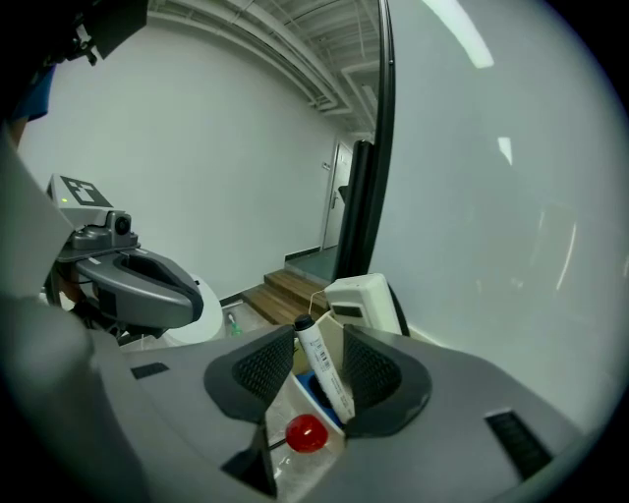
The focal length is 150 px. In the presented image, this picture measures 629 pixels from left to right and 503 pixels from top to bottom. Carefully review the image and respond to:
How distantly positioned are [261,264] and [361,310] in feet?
5.65

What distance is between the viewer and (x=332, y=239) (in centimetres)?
296.9

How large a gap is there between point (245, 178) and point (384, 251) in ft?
4.78

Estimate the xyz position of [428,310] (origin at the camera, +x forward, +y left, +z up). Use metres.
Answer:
(0.105, -0.098, -0.052)

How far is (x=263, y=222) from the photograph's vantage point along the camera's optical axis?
1.54 m

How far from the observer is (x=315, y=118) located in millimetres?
1647

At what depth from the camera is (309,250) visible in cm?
240.3

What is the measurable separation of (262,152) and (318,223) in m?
1.41

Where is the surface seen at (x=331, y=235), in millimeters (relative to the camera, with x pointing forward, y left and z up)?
(2877, -326, 309)

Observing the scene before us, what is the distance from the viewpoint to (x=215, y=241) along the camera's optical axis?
116.4 cm

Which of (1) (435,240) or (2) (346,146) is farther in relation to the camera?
(2) (346,146)

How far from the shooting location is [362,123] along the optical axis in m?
2.01

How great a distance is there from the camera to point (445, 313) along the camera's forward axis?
3.69 inches

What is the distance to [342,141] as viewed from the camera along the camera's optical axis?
229.0 cm

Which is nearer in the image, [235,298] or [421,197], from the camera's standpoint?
[421,197]

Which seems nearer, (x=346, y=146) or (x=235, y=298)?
(x=235, y=298)

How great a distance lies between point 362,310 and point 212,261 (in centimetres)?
145.3

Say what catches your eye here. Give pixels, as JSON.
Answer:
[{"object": "red cap", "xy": [307, 432]}, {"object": "marker", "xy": [321, 369]}]
